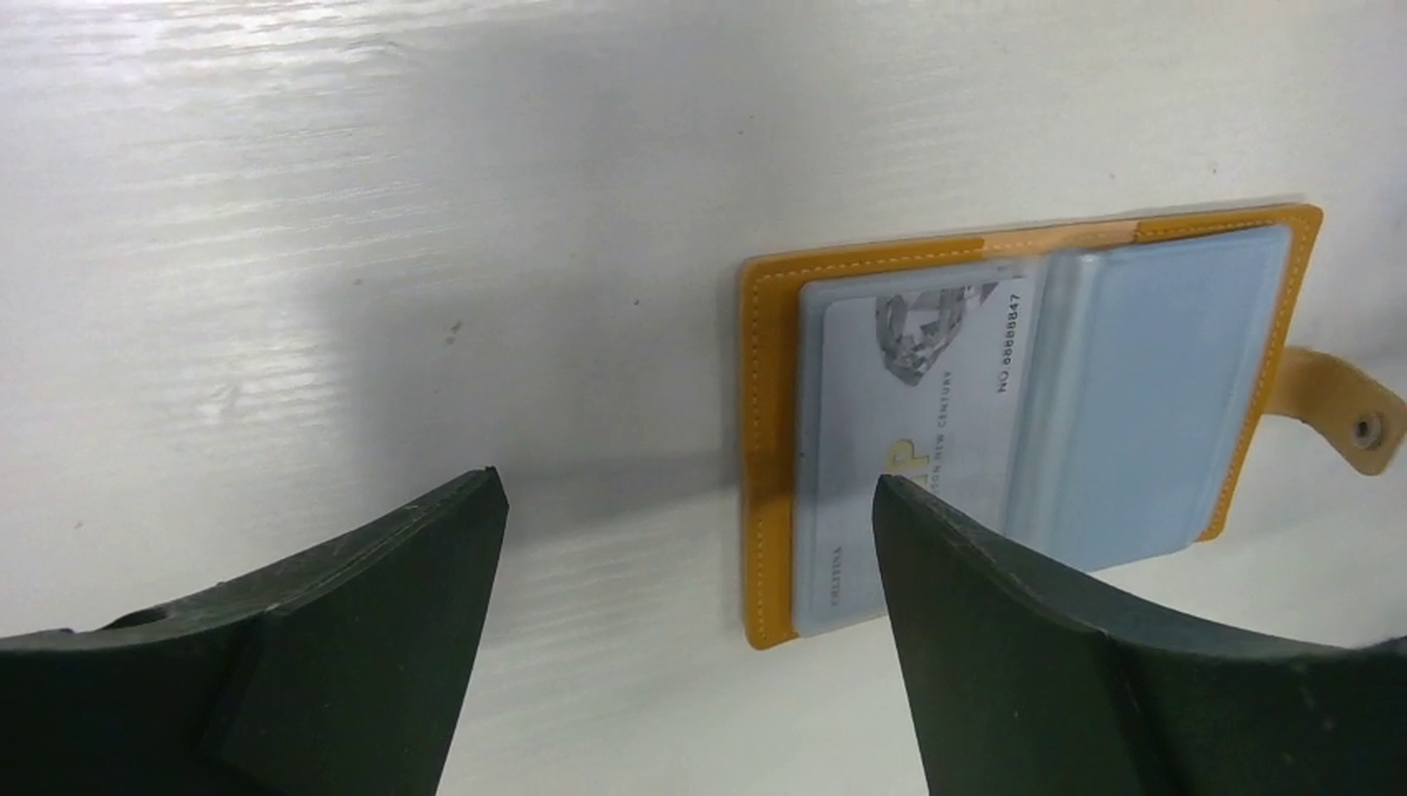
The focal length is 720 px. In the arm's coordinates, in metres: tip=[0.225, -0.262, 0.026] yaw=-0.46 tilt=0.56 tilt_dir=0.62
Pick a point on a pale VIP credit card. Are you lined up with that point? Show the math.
Pale VIP credit card: pixel (916, 335)
Spot straight below the gripper: (672, 450)
Gap right in the picture: about 0.055 m
Gap up in the picture: about 0.025 m
Picture right, in the arm's axes = (cos(yaw), sin(yaw)) = (cos(-0.46), sin(-0.46)) = (0.896, -0.444)
Picture up, in the arm's axes = (-sin(yaw), cos(yaw)) = (0.444, 0.896)
Move = gap right * picture right + gap up * picture up = 0.055 * (0.896, -0.444) + 0.025 * (0.444, 0.896) = (0.060, -0.002) m
New position = tip + move = (0.225, -0.262) + (0.060, -0.002) = (0.285, -0.264) m
Length of the move = sqrt(0.060^2 + (-0.002)^2) = 0.060 m
Lined up (within 0.02 m)? 0.060 >= 0.02, so no
